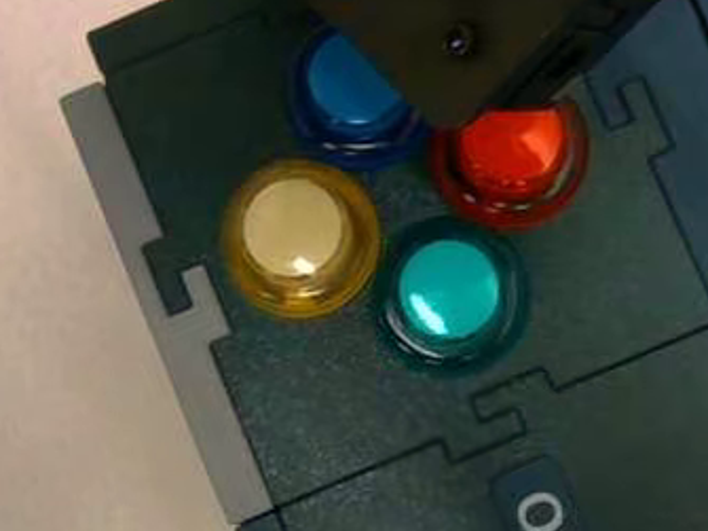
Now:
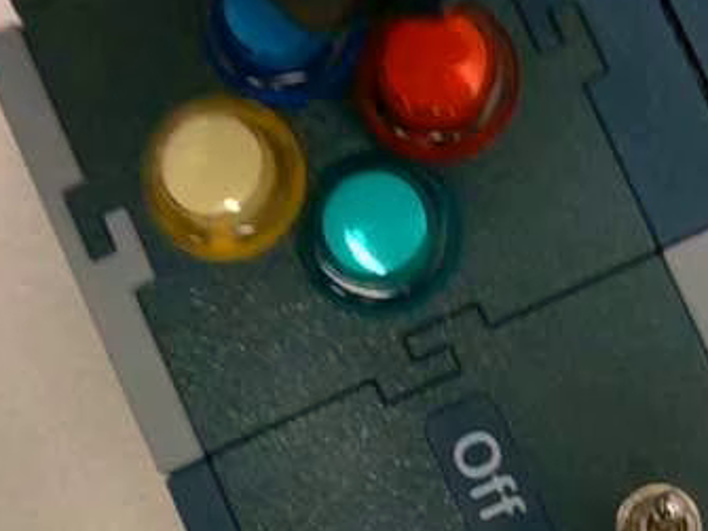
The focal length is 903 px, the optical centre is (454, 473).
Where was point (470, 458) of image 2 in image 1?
[532, 517]
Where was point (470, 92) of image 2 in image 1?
[541, 164]
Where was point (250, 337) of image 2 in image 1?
[321, 393]
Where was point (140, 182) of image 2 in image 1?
[219, 240]
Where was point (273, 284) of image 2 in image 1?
[345, 343]
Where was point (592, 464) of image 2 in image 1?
[651, 525]
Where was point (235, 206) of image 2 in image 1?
[309, 266]
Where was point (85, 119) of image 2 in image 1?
[166, 177]
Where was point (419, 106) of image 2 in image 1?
[492, 177]
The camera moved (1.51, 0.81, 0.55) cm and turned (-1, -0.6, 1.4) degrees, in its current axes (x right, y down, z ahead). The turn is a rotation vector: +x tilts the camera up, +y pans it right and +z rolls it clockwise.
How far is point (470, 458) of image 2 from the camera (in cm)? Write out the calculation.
Same point in image 1: (532, 517)
Lens distortion: small
Without the rotation = (532, 517) rotated by (1, 0.6, -1.4) degrees = (542, 499)
Parallax in x = 542 - 470 = 72 px
Pixels from centre = 542 - 454 = 88 px
Depth = (focal length * move right - pixels from centre * move ahead) / parallax = (903 * 1.51 - 88 * 0.55) / 72 = (1363.53 - 48.4) / 72 = 1315.13 / 72 = 18.3 cm
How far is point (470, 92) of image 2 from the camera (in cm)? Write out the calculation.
Same point in image 1: (541, 164)
Lens distortion: small
Without the rotation = (541, 164) rotated by (1, 0.6, -1.4) degrees = (543, 144)
Parallax in x = 543 - 470 = 73 px
Pixels from centre = 543 - 454 = 89 px
Depth = (focal length * move right - pixels from centre * move ahead) / parallax = (903 * 1.51 - 89 * 0.55) / 73 = (1363.53 - 48.95) / 73 = 1314.58 / 73 = 18.0 cm
